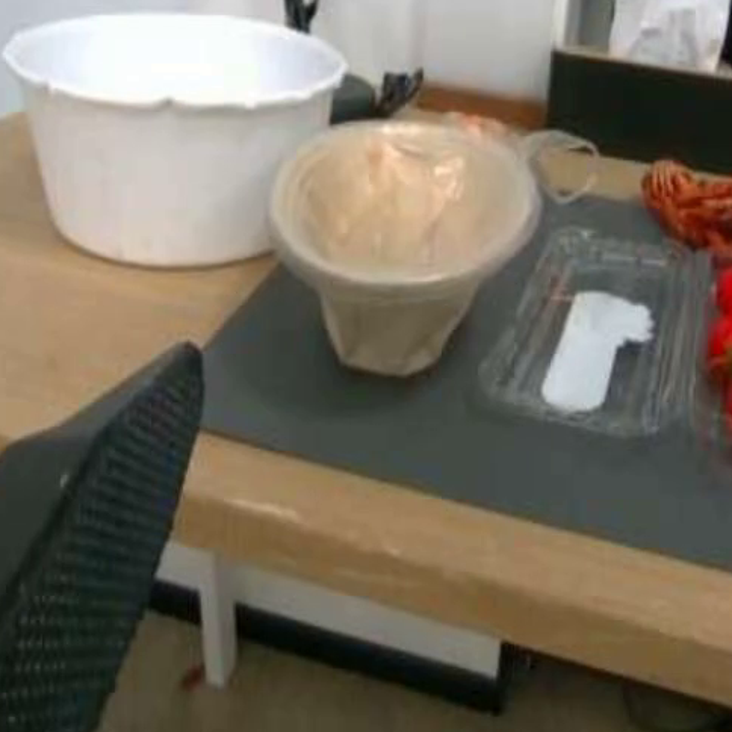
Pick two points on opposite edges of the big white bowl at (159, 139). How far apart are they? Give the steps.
Real span ≈ 17.4 cm
Edge pixels: (34, 139), (306, 139)
Apparent span = 306 - 34 = 272 px
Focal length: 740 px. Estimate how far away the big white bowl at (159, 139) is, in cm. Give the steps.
Distance from the camera = focal length · real span / apparent span = 740 · 17.4 / 272 = 47.3 cm
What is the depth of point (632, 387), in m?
0.409
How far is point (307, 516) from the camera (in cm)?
32.1
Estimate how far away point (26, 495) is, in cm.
8.0
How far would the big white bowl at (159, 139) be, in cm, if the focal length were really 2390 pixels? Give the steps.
Distance from the camera = focal length · real span / apparent span = 2390 · 17.4 / 272 = 152.9 cm
